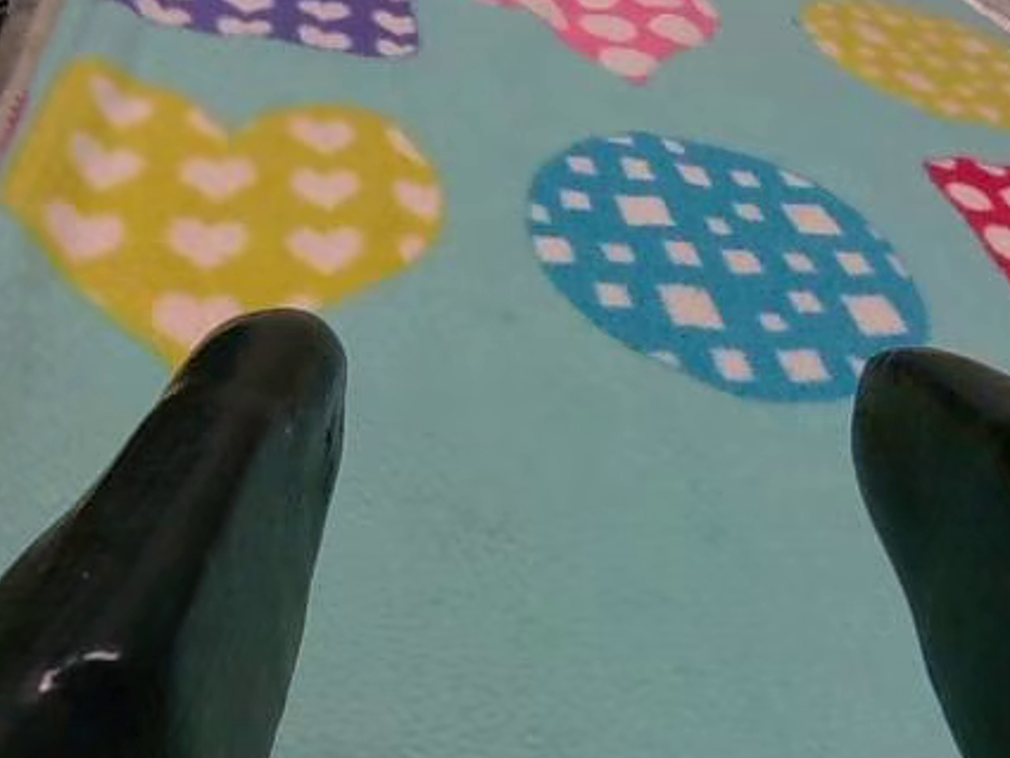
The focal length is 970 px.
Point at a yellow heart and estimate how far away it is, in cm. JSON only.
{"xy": [186, 224], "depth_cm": 25.8}
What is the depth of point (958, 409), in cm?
8.3
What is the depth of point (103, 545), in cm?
6.2
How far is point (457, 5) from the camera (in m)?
0.409
